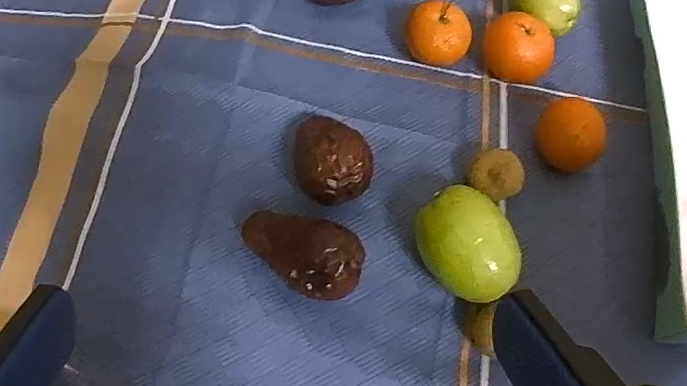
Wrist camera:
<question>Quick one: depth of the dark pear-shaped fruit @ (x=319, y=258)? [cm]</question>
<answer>around 19.3 cm</answer>
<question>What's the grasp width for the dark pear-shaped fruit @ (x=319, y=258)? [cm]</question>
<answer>around 3.0 cm</answer>
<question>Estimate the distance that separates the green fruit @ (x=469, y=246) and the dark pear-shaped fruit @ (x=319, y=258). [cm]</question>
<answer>around 5.9 cm</answer>
